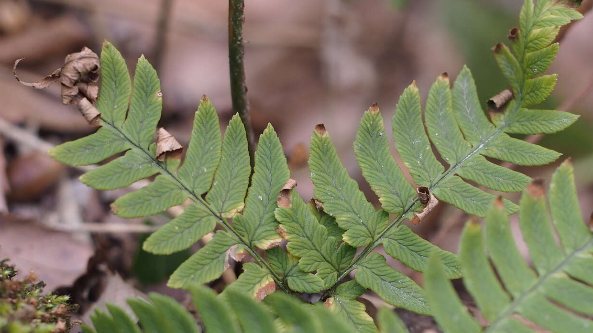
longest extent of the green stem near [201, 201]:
5.2 centimetres.
